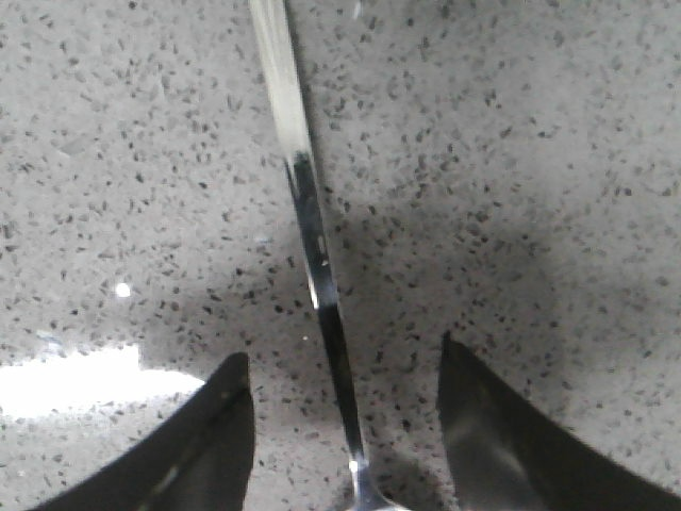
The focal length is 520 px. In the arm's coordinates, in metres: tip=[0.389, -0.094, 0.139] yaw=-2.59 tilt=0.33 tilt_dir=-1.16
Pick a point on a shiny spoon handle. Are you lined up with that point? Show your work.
Shiny spoon handle: pixel (303, 192)
Spot straight below the gripper: (344, 355)
Gap right in the image ~ -0.010 m
Gap up in the image ~ 0.045 m
Image right, in the arm's axes = (cos(yaw), sin(yaw)) = (cos(-2.59), sin(-2.59)) = (-0.852, -0.524)
Image up, in the arm's axes = (-sin(yaw), cos(yaw)) = (0.524, -0.852)
Move = gap right * image right + gap up * image up = -0.010 * (-0.852, -0.524) + 0.045 * (0.524, -0.852) = (0.032, -0.033) m
Goal = tip + move = (0.389, -0.094) + (0.032, -0.033) = (0.421, -0.127) m
Distance to move = sqrt(0.032**2 + (-0.033)**2) = 0.046 m
Lined up (within 0.02 m)? 0.046 >= 0.02, so no
